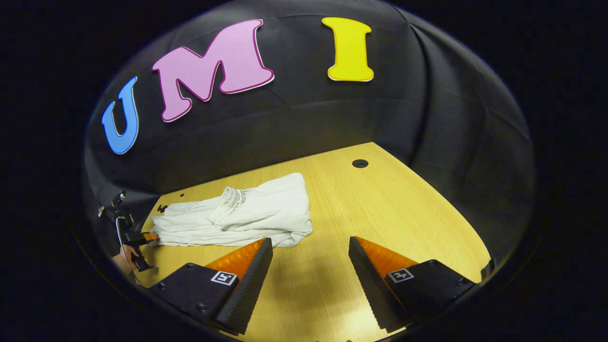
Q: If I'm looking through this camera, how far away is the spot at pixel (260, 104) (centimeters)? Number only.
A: 38
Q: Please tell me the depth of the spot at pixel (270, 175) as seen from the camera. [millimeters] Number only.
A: 562
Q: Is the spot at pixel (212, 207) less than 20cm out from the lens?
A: No.
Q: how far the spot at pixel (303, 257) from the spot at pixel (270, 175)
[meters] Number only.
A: 0.37
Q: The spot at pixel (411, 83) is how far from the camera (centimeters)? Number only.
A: 38
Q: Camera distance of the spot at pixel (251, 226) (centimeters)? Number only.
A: 33
